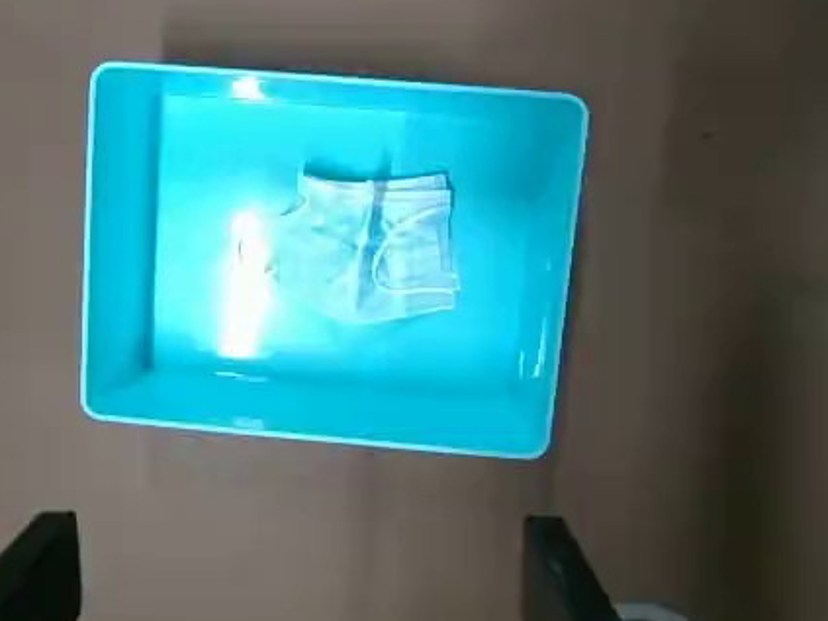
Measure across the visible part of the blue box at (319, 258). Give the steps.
Physical size ≈ 32.5 cm
Opposite edges: (84, 240), (568, 277)
Apparent size = √((568 - 84)² + (277 - 240)²) = 485 px
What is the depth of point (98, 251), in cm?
52.0
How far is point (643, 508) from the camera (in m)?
0.613
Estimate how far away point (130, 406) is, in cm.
53.8
